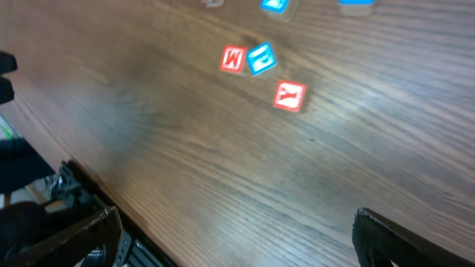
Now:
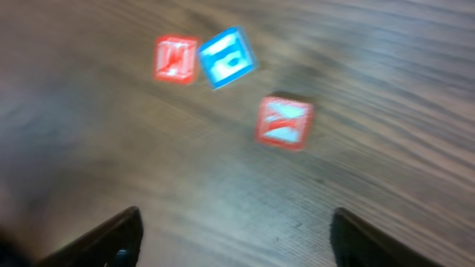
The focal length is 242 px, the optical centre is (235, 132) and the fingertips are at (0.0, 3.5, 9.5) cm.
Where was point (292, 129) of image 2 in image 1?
[293, 99]
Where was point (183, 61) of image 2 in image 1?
[237, 60]
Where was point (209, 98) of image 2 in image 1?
[249, 86]
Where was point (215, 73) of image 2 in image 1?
[254, 67]
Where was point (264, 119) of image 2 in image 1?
[278, 93]
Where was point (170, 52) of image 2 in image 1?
[231, 54]
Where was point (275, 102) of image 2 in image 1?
[286, 84]
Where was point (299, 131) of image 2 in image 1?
[297, 101]
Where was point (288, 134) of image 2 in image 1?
[291, 102]
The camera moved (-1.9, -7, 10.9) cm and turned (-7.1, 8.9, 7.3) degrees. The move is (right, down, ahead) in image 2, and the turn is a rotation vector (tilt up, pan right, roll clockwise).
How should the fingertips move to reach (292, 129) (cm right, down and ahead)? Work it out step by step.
Match in image 1: (293, 99)
Lens distortion: small
With the camera's turn undone = (293, 99) rotated by (7.1, -8.9, -7.3) degrees = (249, 64)
Shift in y = 64 − 129 = -65 px
Pixels from centre = 64 − 132 = -68 px
Depth = (focal length × move down − pixels from centre × move ahead) / shift = (242 × (-7) − (-68) × 10.9) / (-65) = (-1694 − (-741.2)) / (-65) = -952.8 / (-65) = 14.7 cm
Right of the camera = (x − centre x) × depth / focal length = (292 − 235) × 14.7 / 242 = 3.5 cm
Down from the camera = (y − centre y) × depth / focal length = (129 − 132) × 14.7 / 242 = -0.2 cm
Offset = (right, down, depth) − fingertips = (3.5, -0.2, 14.7) − (0.0, 3.5, 9.5) = (3.5, -3.7, 5.2) cm
Would closing now pinch that exact spot? no
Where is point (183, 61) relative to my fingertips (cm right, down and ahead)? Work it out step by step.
Match in image 1: (237, 60)
Lens distortion: small
With the camera's turn undone = (237, 60) rotated by (7.1, -8.9, -7.3) degrees = (187, 27)
Shift in y = 27 − 61 = -34 px
Pixels from centre = 27 − 132 = -105 px
Depth = (focal length × move down − pixels from centre × move ahead) / shift = (242 × (-7) − (-105) × 10.9) / (-34) = (-1694 − (-1144.5)) / (-34) = -549.5 / (-34) = 16.2 cm
Right of the camera = (x − centre x) × depth / focal length = (183 − 235) × 16.2 / 242 = -3.5 cm
Down from the camera = (y − centre y) × depth / focal length = (61 − 132) × 16.2 / 242 = -4.8 cm
Offset = (right, down, depth) − fingertips = (-3.5, -4.8, 16.2) − (0.0, 3.5, 9.5) = (-3.5, -8.3, 6.7) cm
Would closing now pinch that exact spot? no
